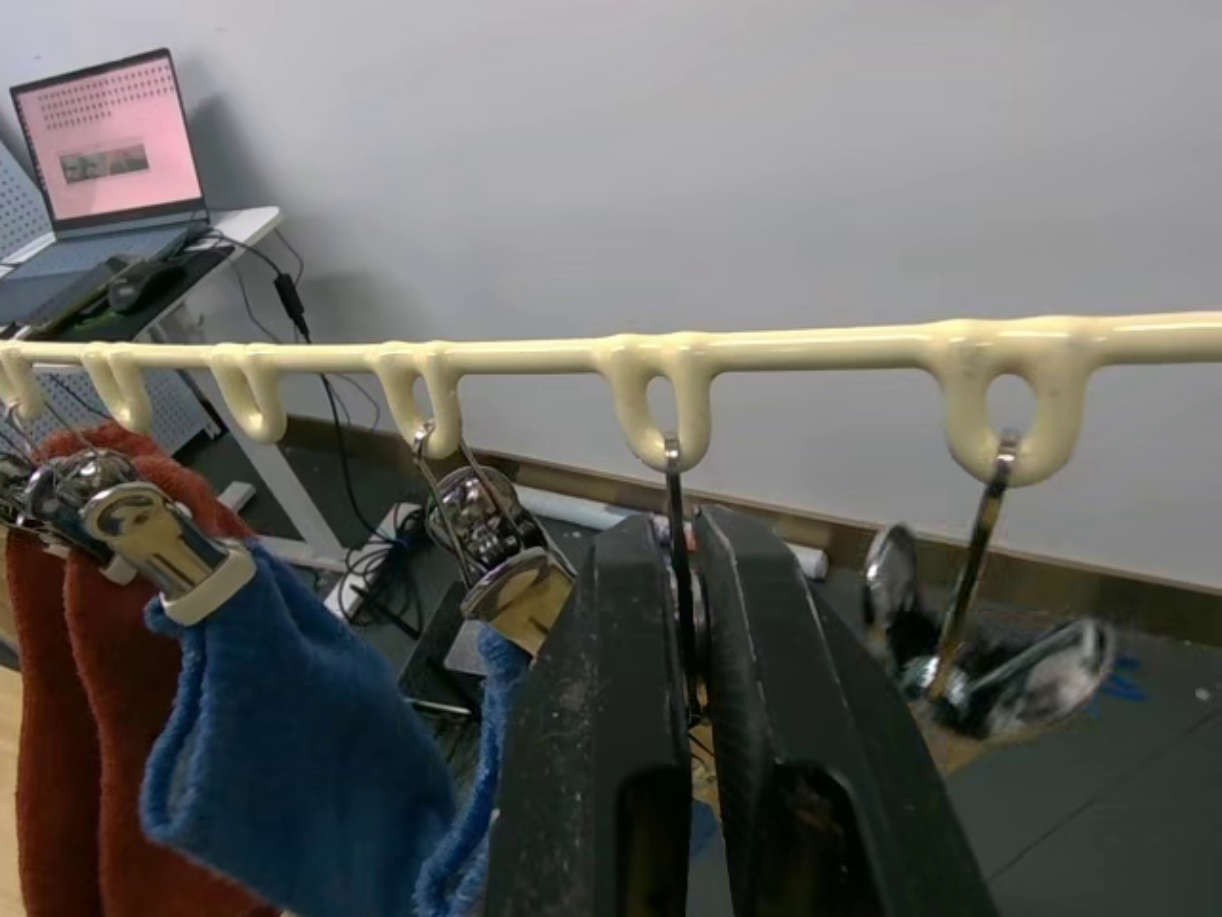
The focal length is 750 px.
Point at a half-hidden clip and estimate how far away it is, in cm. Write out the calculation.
Pixel: (197, 572)
Opposite edges: (116, 487), (224, 601)
Size in the image = √((224 - 116)² + (601 - 487)²) = 157 px
Real size ≈ 3.9 cm
Depth = focal length · real size / size in the image = 750 · 3.9 / 157 = 18.6 cm
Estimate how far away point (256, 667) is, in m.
0.198
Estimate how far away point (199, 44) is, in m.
1.025
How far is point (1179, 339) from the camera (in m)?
0.084
